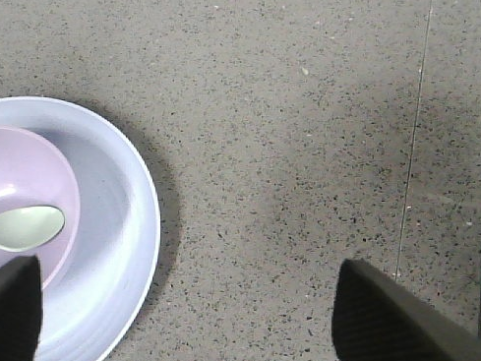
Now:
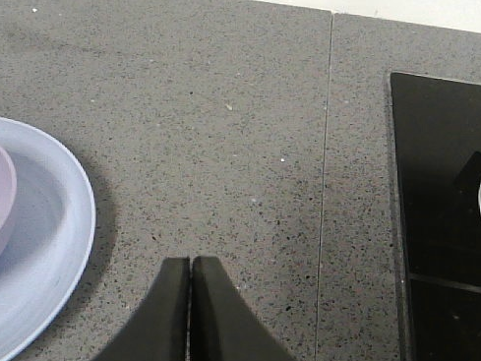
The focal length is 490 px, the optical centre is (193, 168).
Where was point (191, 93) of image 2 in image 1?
[261, 52]
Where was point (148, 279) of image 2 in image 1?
[214, 282]
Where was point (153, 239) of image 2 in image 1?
[219, 236]
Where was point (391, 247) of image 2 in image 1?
out of view
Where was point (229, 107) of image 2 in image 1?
[305, 71]
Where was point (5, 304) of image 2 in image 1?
[78, 306]
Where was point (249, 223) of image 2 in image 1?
[321, 221]
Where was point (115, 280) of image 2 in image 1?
[182, 282]
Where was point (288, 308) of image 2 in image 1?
hidden
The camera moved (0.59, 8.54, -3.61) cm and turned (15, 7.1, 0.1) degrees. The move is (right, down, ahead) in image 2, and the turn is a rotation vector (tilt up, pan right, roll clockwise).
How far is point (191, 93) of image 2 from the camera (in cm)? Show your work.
Same point in image 1: (261, 52)
Lens distortion: small
Corrected for the turn = (261, 52) rotated by (-15, -7.1, -0.1) degrees = (198, 183)
Shift in y = 183 - 93 = 90 px
Pixels from centre = 183 - 168 = 15 px
Depth = (focal length · move down - pixels from centre · move ahead) / shift = (490 · 8.54 - 15 · (-3.61)) / 90 = (4184.6 - (-54.15)) / 90 = 4238.75 / 90 = 47.1 cm
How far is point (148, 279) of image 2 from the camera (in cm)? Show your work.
Same point in image 1: (214, 282)
Lens distortion: small
Corrected for the turn = (214, 282) rotated by (-15, -7.1, -0.1) degrees = (152, 430)
Shift in y = 430 - 279 = 151 px
Pixels from centre = 430 - 168 = 262 px
Depth = (focal length · move down - pixels from centre · move ahead) / shift = (490 · 8.54 - 262 · (-3.61)) / 151 = (4184.6 - (-945.82)) / 151 = 5130.42 / 151 = 34.0 cm
